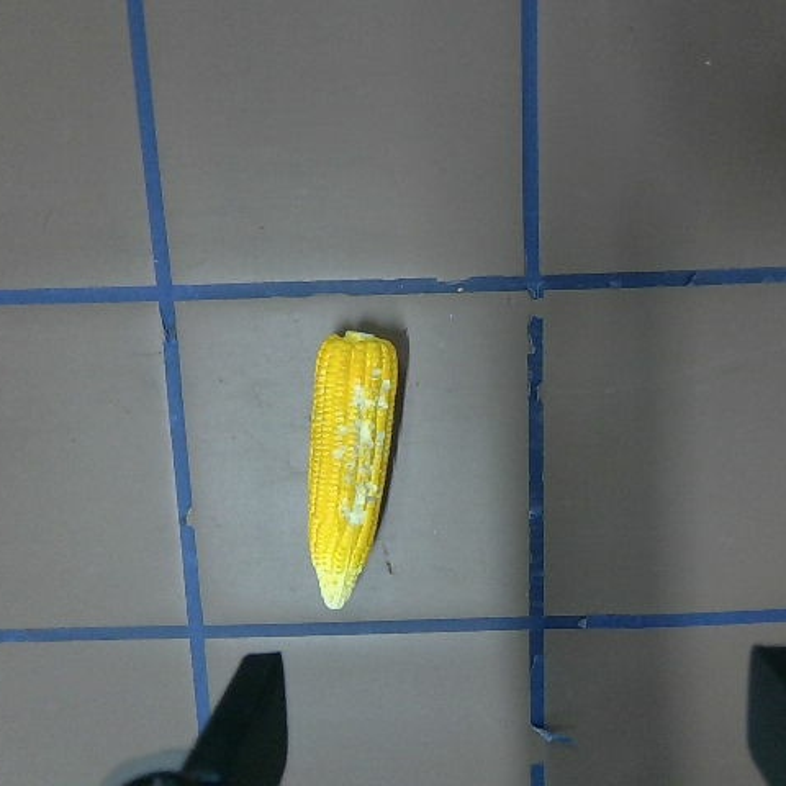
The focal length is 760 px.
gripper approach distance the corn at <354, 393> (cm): 31
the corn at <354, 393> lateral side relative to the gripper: left
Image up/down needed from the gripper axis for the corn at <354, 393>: up
